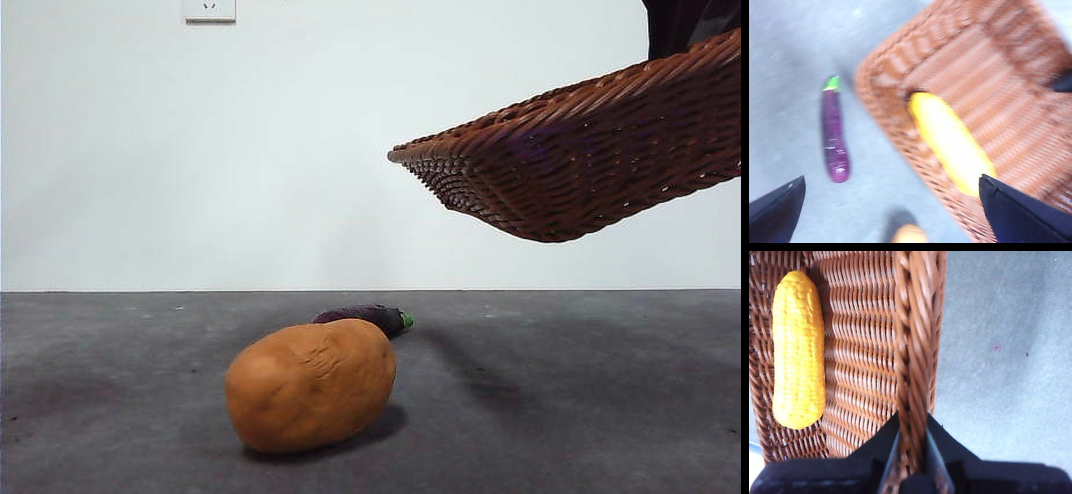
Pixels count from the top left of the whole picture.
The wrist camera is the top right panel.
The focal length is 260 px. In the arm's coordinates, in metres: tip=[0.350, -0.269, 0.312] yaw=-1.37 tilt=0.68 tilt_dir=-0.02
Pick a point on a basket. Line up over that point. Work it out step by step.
Basket: pixel (1025, 78)
Where the gripper would land: (861, 203)
Error right in the picture ≈ 0.222 m
Error up in the picture ≈ 0.167 m
Picture right, in the arm's axes = (cos(yaw), sin(yaw)) = (cos(-1.37), sin(-1.37)) = (0.199, -0.980)
Picture up, in the arm's axes = (-sin(yaw), cos(yaw)) = (0.980, 0.199)
Move = error right · picture right + error up · picture up = 0.222 · (0.199, -0.980) + 0.167 · (0.980, 0.199) = (0.208, -0.184) m
New position = tip + move = (0.350, -0.269) + (0.208, -0.184) = (0.558, -0.453) m
Length of the move = √(0.208² + (-0.184)²) = 0.278 m
Lined up already (within 0.02 m)? 0.278 ≥ 0.02, so no
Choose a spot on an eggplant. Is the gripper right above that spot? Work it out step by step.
Eggplant: pixel (835, 145)
Where the gripper would land: (861, 203)
Error right in the picture ≈ -0.043 m
Error up in the picture ≈ 0.081 m
Picture right, in the arm's axes = (cos(yaw), sin(yaw)) = (cos(-1.37), sin(-1.37)) = (0.199, -0.980)
Picture up, in the arm's axes = (-sin(yaw), cos(yaw)) = (0.980, 0.199)
Move = error right · picture right + error up · picture up = -0.043 · (0.199, -0.980) + 0.081 · (0.980, 0.199) = (0.071, 0.058) m
New position = tip + move = (0.350, -0.269) + (0.071, 0.058) = (0.421, -0.211) m
Length of the move = √(0.071² + 0.058²) = 0.092 m
Lined up (within 0.02 m)? 0.092 ≥ 0.02, so no
